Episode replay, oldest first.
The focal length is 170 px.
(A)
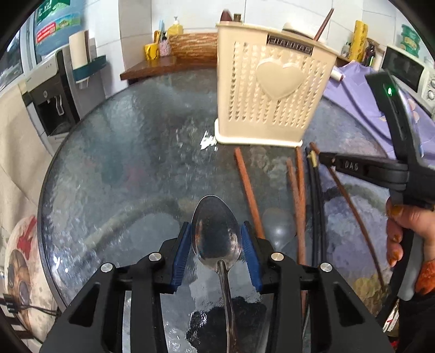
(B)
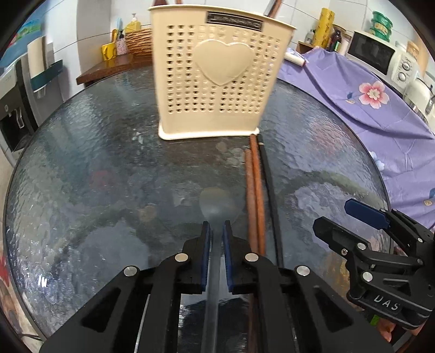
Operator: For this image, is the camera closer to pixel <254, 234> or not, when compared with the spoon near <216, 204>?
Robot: yep
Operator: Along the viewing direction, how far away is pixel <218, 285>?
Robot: ~0.108 metres
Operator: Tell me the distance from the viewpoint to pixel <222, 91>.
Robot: ~0.158 metres
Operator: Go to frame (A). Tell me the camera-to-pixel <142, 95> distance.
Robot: ~0.344 metres
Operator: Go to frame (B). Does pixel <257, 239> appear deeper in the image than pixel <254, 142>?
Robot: nope
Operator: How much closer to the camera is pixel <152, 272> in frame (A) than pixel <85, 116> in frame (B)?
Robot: 0.159 metres
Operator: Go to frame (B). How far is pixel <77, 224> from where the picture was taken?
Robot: ~0.115 metres
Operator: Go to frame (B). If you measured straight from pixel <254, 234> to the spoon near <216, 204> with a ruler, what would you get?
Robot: ~0.044 metres
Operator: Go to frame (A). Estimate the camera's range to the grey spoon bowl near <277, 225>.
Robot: ~0.152 metres
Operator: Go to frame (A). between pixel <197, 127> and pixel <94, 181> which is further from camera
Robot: pixel <197, 127>
